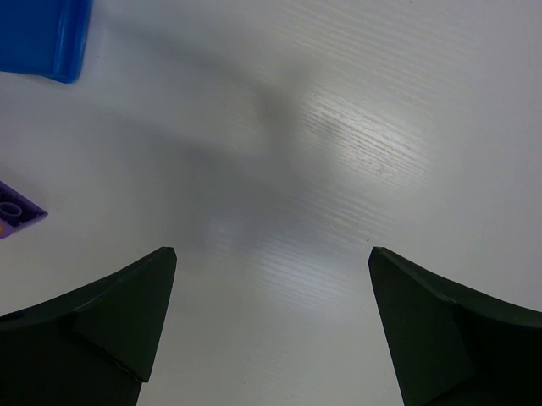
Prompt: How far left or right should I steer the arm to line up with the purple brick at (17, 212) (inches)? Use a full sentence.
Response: The side-to-side move that centers the gripper on the purple brick at (17, 212) is 6.6 inches left.

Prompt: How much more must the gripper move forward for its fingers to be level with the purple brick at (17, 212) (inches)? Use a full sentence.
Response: Depth-wise, along the approach, the purple brick at (17, 212) lies in front of the fingers by 2.3 inches.

